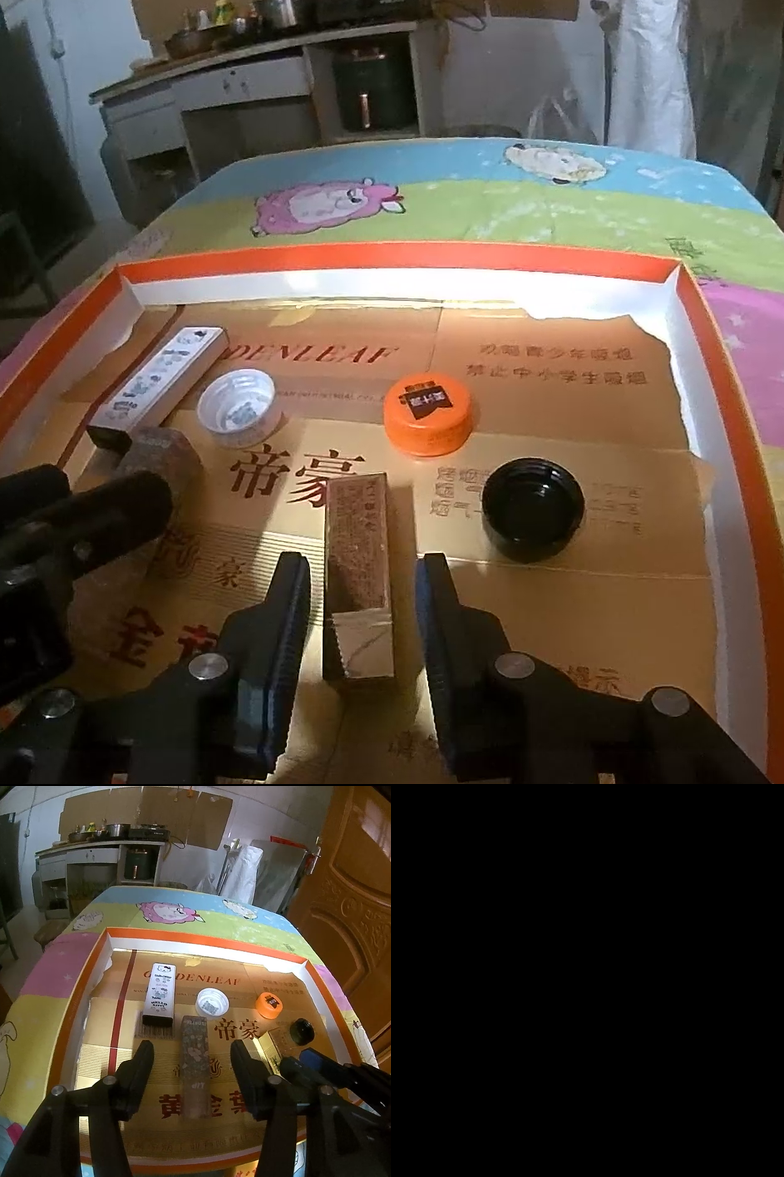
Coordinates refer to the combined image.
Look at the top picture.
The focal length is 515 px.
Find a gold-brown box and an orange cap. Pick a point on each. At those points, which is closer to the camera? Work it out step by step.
Gold-brown box: at (362, 573), depth ~ 12.8 cm
Orange cap: at (428, 412), depth ~ 16.6 cm
Comparison: 12.8 < 16.6
Closer: gold-brown box
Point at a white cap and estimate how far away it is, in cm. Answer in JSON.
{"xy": [240, 411], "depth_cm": 18.3}
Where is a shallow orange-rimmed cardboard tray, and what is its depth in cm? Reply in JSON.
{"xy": [743, 398], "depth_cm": 13.0}
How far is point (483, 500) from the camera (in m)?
0.145
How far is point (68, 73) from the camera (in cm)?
176.8
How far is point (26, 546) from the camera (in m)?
0.087
